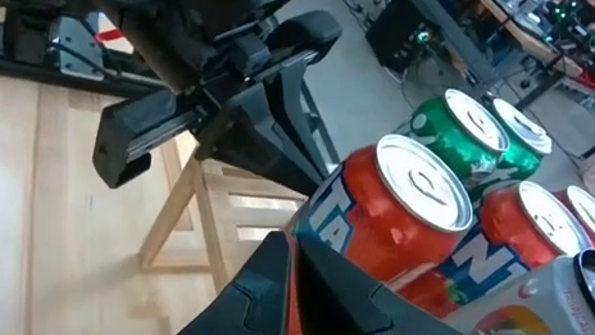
The z-distance from the camera to the orange Fanta can at <346, 217> is 7.3 inches.
Comparing the point at <207, 155> with the point at <362, 120>, the object at greater depth is the point at <362, 120>.
For the point at <305, 241> versus the point at <505, 230>, closer to the camera is the point at <305, 241>.
Subtracting the depth of the point at <563, 240> from that of the point at <154, 262> gives 6.6 inches.
The vector from the point at <207, 155> to the orange Fanta can at <346, 217> has a length of 3.9 inches.
The camera sees the point at <230, 334> at a depth of 2.3 inches.
